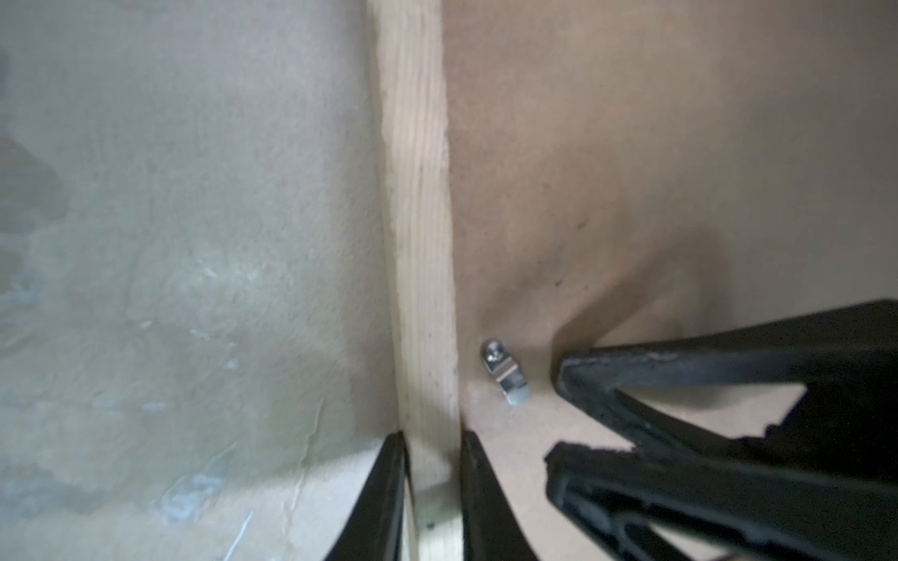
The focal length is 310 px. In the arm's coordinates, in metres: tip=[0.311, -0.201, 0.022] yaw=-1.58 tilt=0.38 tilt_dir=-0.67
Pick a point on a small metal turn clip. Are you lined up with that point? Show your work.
Small metal turn clip: pixel (505, 374)
Where the gripper would land: (429, 452)
Error right in the image ≈ 0.028 m
Error up in the image ≈ 0.016 m
Image right, in the arm's axes = (cos(yaw), sin(yaw)) = (cos(-1.58), sin(-1.58)) = (-0.009, -1.000)
Image up, in the arm's axes = (-sin(yaw), cos(yaw)) = (1.000, -0.009)
Move = error right · image right + error up · image up = 0.028 · (-0.009, -1.000) + 0.016 · (1.000, -0.009) = (0.016, -0.028) m
Target = tip + move = (0.311, -0.201) + (0.016, -0.028) = (0.327, -0.229) m
Length of the move = √(0.016² + (-0.028)²) = 0.032 m
Lined up (within 0.02 m)? 0.032 ≥ 0.02, so no
